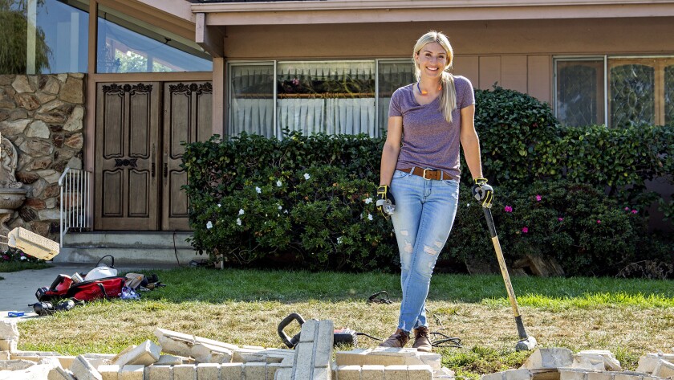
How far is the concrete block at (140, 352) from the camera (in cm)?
337.9
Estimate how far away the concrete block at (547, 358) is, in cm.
343.0
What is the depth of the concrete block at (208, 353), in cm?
355.3
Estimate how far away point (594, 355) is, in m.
3.463
